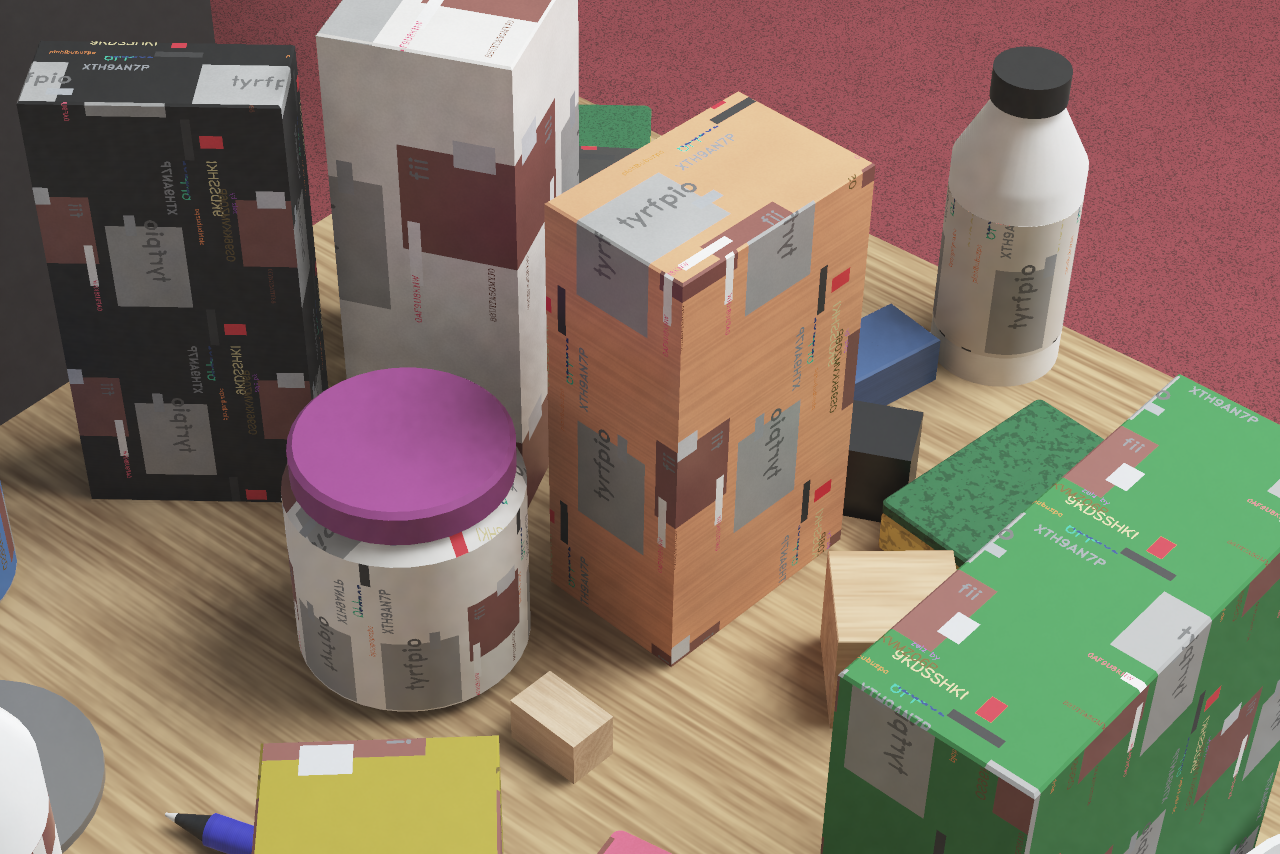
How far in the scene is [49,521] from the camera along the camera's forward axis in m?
0.903

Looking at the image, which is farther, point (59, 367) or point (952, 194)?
point (59, 367)

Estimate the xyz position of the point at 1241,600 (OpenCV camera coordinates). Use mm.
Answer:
(154, 44, 610)

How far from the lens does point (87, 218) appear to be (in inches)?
32.42

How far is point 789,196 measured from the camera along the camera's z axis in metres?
0.771

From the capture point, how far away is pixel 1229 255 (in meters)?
2.048

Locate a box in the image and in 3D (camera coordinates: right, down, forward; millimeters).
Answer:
(178, 259), at (-161, -58, 835)

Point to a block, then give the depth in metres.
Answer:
[879, 456], 0.887 metres

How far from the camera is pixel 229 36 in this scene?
2289 mm

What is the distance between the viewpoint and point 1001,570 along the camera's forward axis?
2.001 feet

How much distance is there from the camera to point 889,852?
0.606 m

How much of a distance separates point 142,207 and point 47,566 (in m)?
0.151

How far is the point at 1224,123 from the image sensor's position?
2199 millimetres

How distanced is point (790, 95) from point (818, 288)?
1453 millimetres

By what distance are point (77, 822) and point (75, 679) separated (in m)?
0.069

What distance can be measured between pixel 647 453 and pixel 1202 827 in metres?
0.220

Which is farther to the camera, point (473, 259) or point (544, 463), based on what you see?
point (544, 463)

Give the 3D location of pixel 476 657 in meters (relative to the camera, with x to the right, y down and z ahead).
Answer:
(-0.056, 0.079, 0.819)
